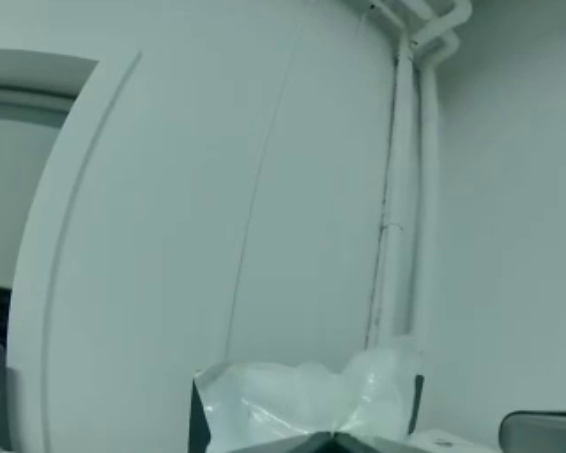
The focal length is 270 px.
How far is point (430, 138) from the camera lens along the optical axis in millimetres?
1237

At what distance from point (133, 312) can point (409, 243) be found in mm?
1043

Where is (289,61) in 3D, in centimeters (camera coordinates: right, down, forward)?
(0.6, -64.8, 103.4)

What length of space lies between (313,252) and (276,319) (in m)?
0.253

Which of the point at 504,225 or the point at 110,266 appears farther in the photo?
the point at 504,225

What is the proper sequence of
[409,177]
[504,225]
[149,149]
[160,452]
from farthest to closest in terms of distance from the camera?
[409,177], [504,225], [149,149], [160,452]

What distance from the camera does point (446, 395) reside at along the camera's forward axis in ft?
2.646

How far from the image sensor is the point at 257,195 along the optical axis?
0.841 metres

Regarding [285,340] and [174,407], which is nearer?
[174,407]

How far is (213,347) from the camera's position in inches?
26.31

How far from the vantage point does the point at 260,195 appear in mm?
845

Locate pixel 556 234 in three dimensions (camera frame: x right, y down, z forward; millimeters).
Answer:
(974, -44, 688)

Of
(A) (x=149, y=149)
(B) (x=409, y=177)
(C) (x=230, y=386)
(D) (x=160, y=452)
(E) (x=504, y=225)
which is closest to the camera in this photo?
(C) (x=230, y=386)

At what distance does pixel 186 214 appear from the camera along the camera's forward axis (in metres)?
0.739

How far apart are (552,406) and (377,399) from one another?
3.333 ft

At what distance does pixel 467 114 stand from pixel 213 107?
124.5 cm

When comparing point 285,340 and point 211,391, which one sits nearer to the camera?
point 211,391

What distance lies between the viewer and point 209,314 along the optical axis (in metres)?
0.691

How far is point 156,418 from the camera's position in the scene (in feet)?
1.818

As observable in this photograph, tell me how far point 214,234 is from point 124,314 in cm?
31.2

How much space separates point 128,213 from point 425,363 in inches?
47.93

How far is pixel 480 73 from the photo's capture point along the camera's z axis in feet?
4.081

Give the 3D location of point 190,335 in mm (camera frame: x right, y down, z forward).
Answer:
(-252, 271, 655)
